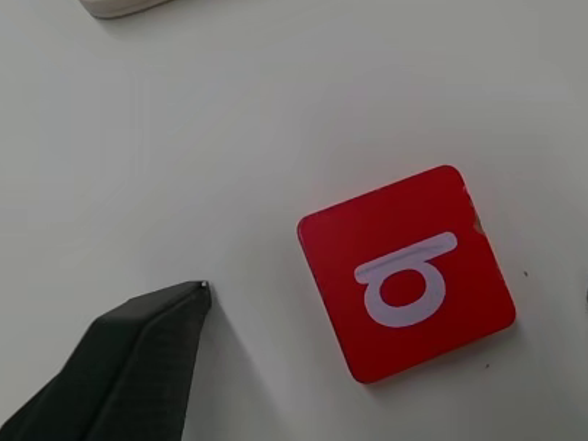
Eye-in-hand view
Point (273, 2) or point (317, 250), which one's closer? point (317, 250)
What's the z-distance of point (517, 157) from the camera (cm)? 11.0 centimetres
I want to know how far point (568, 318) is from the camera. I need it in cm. 10.2 centimetres
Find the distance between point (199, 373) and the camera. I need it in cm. 10.5 centimetres
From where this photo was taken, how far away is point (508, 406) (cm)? 10.0 centimetres
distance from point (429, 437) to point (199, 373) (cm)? 4.3 centimetres
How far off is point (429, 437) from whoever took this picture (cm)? 10.0 centimetres
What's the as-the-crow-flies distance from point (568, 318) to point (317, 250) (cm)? 4.9 centimetres
